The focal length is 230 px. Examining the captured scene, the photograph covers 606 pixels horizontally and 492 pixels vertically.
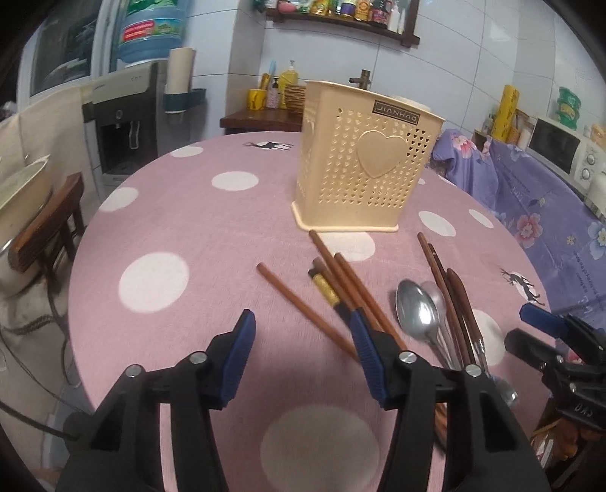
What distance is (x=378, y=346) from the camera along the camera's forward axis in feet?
0.28

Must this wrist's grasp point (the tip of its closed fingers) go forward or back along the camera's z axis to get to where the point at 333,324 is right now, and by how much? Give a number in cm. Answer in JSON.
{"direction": "forward", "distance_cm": 4.1}

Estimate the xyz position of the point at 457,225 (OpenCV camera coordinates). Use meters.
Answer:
(0.267, -0.050, 0.339)

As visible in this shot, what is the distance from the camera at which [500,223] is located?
0.41 metres

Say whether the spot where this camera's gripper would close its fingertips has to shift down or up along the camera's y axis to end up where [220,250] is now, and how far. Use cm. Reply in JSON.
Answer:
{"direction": "up", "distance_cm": 3.8}

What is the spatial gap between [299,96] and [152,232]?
2.517 ft

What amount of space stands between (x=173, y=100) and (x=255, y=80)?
571 mm

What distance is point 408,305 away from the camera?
0.17m

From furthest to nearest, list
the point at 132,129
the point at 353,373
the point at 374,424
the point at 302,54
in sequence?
1. the point at 302,54
2. the point at 132,129
3. the point at 353,373
4. the point at 374,424

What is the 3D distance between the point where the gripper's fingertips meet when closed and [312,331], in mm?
41

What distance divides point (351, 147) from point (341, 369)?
18.5 centimetres

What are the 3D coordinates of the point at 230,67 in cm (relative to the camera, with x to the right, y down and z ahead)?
(-28.4, -71.9, 64.7)

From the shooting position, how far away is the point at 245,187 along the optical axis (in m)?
0.31

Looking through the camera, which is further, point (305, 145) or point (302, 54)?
point (302, 54)

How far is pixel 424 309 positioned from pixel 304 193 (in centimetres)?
15.7

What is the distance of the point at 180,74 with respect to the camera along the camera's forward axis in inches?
19.22

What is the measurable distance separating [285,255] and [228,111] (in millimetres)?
869

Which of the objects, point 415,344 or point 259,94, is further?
point 259,94

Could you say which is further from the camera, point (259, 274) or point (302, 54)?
point (302, 54)

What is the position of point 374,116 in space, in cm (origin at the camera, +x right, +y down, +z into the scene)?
(6.4, -12.4, 17.5)

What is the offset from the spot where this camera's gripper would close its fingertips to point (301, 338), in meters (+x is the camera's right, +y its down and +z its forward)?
(-0.001, 0.026, 0.028)

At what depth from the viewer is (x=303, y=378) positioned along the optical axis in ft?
0.45

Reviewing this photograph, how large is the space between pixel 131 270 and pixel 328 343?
187mm

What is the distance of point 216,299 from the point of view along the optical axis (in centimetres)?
17.2

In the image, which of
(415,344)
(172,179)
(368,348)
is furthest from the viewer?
(172,179)

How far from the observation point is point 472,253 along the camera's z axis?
0.923 ft

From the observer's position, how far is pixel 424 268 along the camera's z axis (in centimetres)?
23.8
